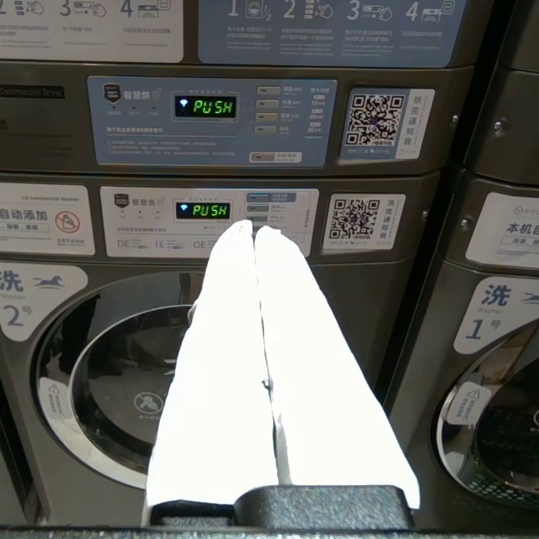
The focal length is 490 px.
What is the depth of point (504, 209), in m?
0.640
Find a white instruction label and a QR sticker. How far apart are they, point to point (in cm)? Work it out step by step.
White instruction label: at (535, 233), depth ≈ 65.1 cm
QR sticker: at (373, 114), depth ≈ 58.4 cm
Gap in the image plane ≈ 27.4 cm
Depth gap = 65.1 − 58.4 = 6.7 cm
Total distance = √(gap in the image plane² + depth gap²) = √(27.4² + 6.7²) = 28.2 cm
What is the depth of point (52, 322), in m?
0.759
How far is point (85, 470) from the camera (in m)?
0.971
